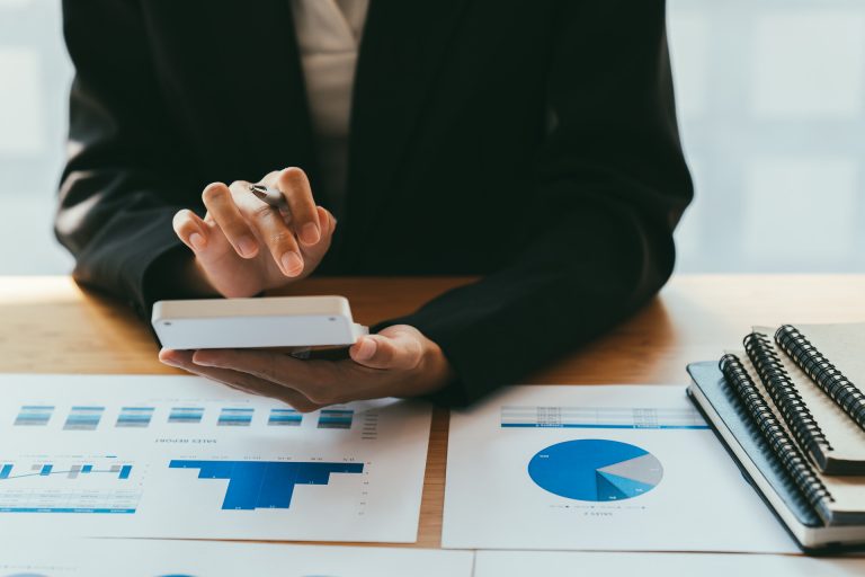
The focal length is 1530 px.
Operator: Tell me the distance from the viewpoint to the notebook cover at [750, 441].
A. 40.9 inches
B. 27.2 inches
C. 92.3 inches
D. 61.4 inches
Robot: A
